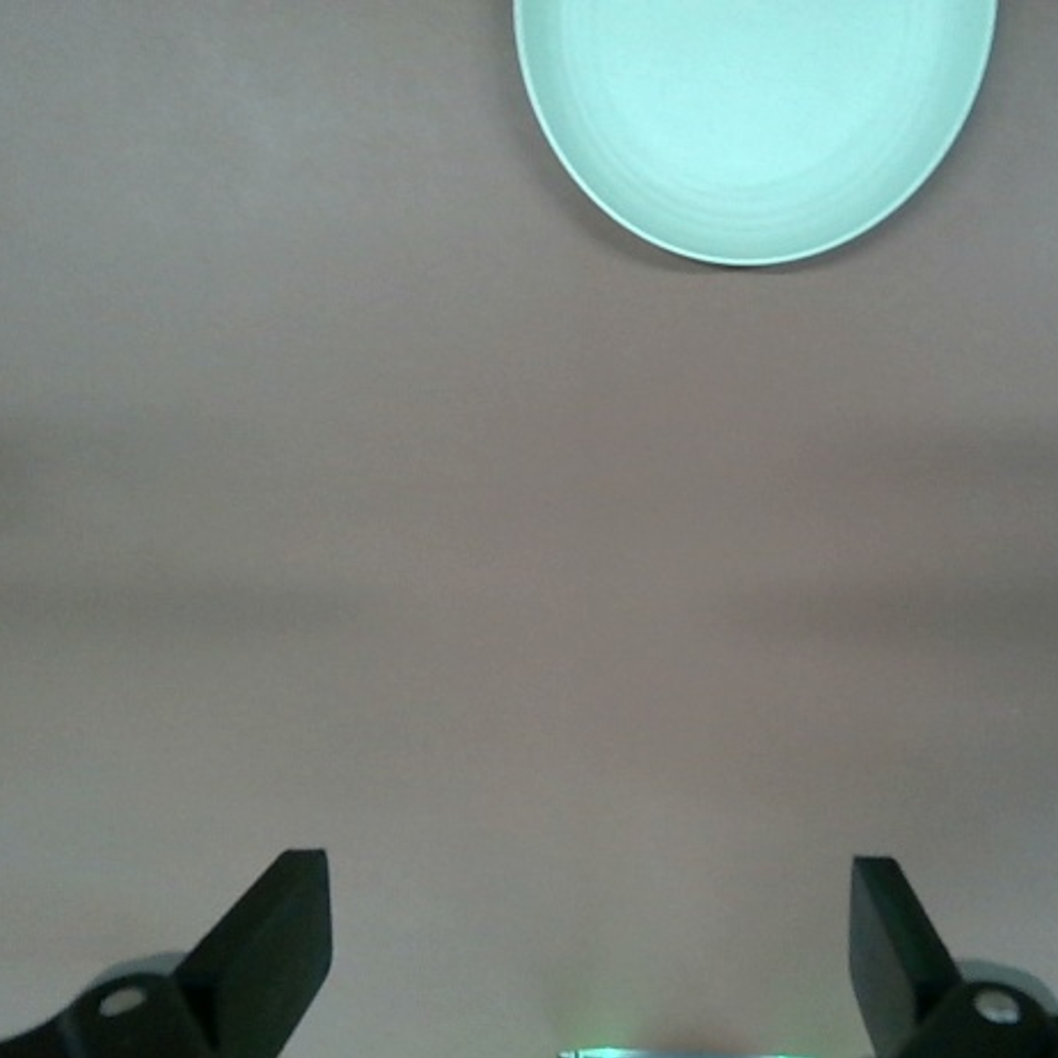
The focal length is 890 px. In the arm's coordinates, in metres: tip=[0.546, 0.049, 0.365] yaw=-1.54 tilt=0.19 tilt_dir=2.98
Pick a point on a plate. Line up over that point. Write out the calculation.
Plate: at (745, 131)
Spot straight below the gripper: (653, 464)
Error right in the picture: about 0.049 m
Error up in the picture: about 0.175 m
Picture right, in the arm's axes = (cos(yaw), sin(yaw)) = (cos(-1.54), sin(-1.54)) = (0.031, -1.000)
Picture up, in the arm's axes = (-sin(yaw), cos(yaw)) = (1.000, 0.031)
Move = error right * picture right + error up * picture up = 0.049 * (0.031, -1.000) + 0.175 * (1.000, 0.031) = (0.177, -0.044) m
Goal = tip + move = (0.546, 0.049) + (0.177, -0.044) = (0.723, 0.005) m
Length of the move = sqrt(0.177^2 + (-0.044)^2) = 0.182 m
Lined up before moving (within 0.02 m)? 0.182 >= 0.02, so no
